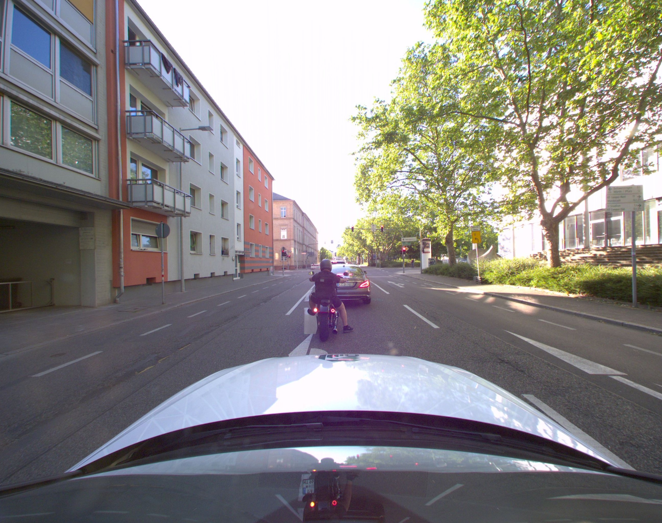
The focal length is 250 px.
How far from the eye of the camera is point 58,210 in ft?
26.9

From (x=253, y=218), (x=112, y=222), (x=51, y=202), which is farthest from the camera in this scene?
(x=253, y=218)

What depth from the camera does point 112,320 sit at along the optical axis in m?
7.30

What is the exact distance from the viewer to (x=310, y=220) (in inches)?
2818

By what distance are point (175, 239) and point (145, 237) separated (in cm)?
143

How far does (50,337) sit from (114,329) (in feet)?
3.63

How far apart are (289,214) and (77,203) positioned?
41.2m

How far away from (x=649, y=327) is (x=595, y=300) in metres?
3.40

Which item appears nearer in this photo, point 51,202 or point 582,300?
point 51,202

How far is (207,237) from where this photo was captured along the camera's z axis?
52.6 feet

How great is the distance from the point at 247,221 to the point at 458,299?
63.6 ft

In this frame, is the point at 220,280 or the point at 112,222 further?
the point at 220,280

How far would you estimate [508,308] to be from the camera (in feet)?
25.8

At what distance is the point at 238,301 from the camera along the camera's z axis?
10.3 m

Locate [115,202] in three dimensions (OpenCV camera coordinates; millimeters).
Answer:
(-7580, -1948, 8520)

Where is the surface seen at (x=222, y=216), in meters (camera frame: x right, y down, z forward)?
(-8.73, -3.32, 19.17)

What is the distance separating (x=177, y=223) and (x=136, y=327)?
8.23 m

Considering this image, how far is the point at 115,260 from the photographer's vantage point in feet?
31.2

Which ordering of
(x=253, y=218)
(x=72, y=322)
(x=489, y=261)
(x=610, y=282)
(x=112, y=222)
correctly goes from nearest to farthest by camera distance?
(x=72, y=322) → (x=610, y=282) → (x=112, y=222) → (x=489, y=261) → (x=253, y=218)

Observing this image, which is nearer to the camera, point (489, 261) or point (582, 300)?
point (582, 300)

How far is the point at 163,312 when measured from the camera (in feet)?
27.7

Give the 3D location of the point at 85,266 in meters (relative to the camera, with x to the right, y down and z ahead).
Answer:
(-8.99, 0.25, 8.91)

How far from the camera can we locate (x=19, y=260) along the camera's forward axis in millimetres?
9103
